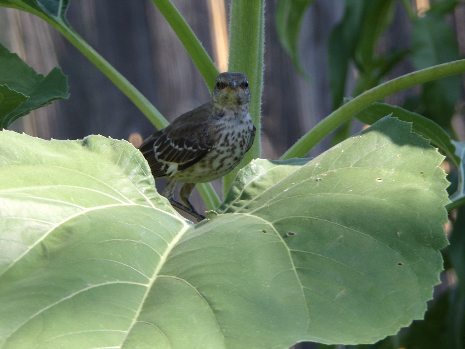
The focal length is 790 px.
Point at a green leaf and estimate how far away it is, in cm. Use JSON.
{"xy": [357, 229], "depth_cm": 55.9}
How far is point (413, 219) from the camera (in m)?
0.56
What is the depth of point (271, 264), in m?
0.54
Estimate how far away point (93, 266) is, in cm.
52.9
